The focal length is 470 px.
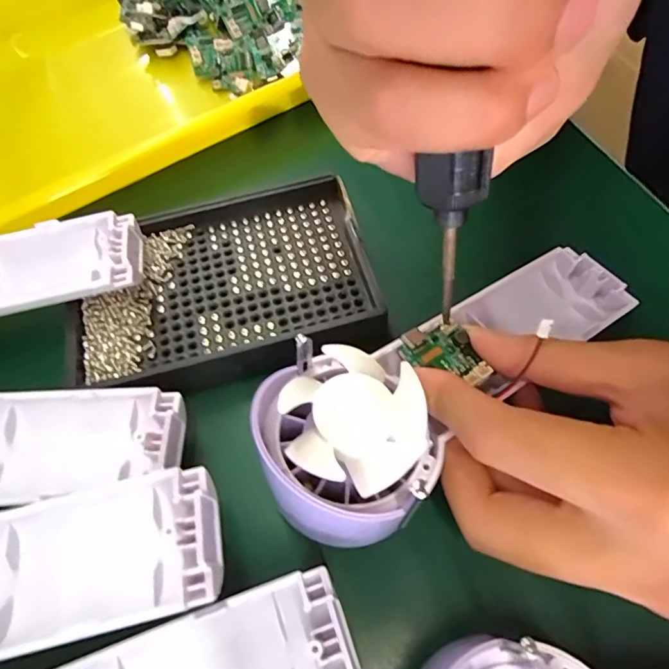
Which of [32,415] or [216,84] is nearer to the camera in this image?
[32,415]

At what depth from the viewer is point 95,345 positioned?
0.679 feet

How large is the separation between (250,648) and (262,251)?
0.538ft

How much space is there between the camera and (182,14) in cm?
34.2

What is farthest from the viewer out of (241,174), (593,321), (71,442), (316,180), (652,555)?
(241,174)

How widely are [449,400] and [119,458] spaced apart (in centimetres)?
12.6

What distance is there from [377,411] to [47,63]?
0.420 meters

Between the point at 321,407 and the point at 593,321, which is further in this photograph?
the point at 593,321

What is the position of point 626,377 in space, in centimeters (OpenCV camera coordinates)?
(9.1, 1.3, 14.8)

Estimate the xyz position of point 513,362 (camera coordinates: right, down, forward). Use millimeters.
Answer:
(65, 10, 173)

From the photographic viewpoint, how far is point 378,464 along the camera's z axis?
144 mm

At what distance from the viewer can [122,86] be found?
0.431 m

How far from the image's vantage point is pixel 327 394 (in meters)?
0.155

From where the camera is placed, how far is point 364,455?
0.147m

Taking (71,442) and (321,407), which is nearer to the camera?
(321,407)

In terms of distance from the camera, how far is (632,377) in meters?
0.147

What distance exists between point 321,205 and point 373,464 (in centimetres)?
15.0

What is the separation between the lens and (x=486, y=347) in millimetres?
182

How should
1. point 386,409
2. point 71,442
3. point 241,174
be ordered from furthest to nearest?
point 241,174 > point 71,442 > point 386,409

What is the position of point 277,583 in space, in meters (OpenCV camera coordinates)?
(-0.018, 0.078, 0.149)

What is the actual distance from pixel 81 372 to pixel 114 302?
0.115 feet

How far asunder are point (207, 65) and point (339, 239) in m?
0.178

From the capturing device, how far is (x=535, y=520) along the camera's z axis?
5.49 inches
